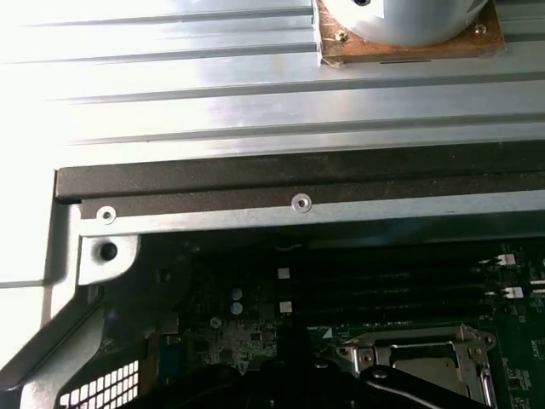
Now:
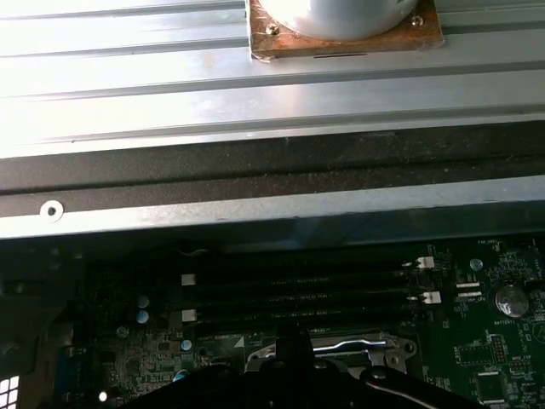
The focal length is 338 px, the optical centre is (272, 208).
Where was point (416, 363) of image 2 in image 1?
[496, 355]
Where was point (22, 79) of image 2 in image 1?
[99, 81]
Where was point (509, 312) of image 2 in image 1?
out of view
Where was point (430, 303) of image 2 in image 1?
[511, 298]
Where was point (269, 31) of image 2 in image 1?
[338, 38]
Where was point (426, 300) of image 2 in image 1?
[508, 295]
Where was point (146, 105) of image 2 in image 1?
[220, 106]
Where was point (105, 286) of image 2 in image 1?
[196, 279]
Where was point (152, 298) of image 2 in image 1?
[244, 291]
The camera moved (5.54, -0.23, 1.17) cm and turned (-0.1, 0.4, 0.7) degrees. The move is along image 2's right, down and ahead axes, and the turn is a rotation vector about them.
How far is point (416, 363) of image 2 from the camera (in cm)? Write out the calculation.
Match in image 1: (496, 355)
Lens distortion: small
Without the rotation = (496, 355) rotated by (0.1, -0.4, -0.7) degrees = (494, 351)
Shift in x = 494 − 416 = 78 px
Pixels from centre = 494 − 272 = 222 px
Depth = (focal length × move right − pixels from centre × move ahead) ÷ shift = (338 × 5.54 − 222 × 1.17) ÷ 78 = (1872.52 − 259.74) ÷ 78 = 1612.78 ÷ 78 = 20.7 cm
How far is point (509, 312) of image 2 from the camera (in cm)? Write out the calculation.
Match in image 1: out of view, so can't triangulate
Depth ≈ 20.4 cm
